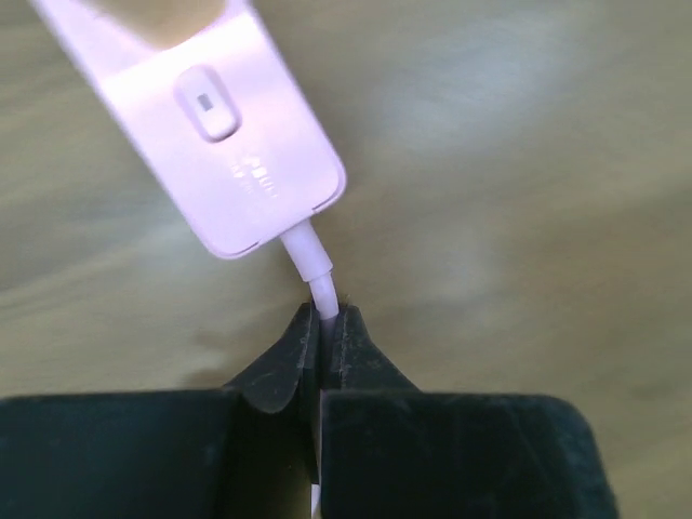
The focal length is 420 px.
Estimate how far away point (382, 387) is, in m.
0.08
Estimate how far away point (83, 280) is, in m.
0.14
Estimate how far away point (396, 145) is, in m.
0.14
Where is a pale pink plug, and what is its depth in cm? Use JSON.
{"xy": [309, 253], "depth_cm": 12.2}
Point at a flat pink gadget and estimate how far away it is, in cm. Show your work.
Position in the image: (217, 119)
Opposite edges: (129, 139), (271, 38)
Size in the image = √((271 - 129)² + (139 - 38)²) = 174 px
True size ≈ 4.0 cm
Distance from the camera = focal length × true size / size in the image = 420 × 4.0 / 174 = 9.7 cm
